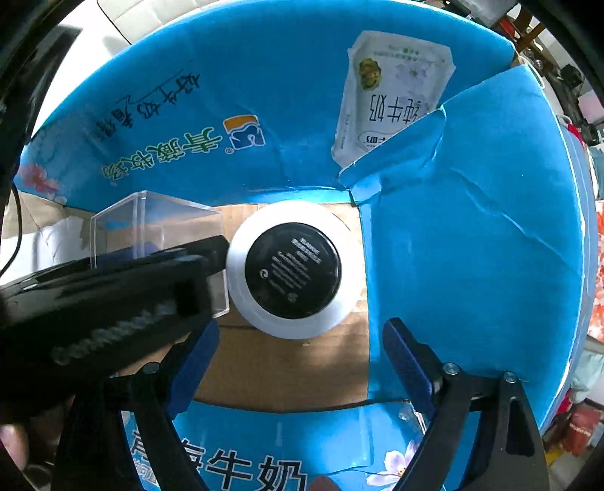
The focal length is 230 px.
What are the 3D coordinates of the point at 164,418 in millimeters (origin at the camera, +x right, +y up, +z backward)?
(-40, -47, -47)

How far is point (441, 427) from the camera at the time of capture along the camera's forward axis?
43 mm

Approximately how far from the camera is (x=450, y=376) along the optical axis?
0.204ft

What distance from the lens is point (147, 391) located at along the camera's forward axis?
0.056m

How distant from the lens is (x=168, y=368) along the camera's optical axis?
70 millimetres

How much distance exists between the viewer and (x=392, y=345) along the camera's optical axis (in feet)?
0.329

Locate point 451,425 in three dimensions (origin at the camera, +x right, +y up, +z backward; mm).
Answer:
(43, -48, -42)

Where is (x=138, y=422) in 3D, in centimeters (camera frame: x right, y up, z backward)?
(-4.7, -4.8, -4.2)

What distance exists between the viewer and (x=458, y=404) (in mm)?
49

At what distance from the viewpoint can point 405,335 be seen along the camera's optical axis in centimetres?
9.4

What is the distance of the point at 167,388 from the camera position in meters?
0.062

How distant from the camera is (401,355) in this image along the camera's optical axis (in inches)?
3.52
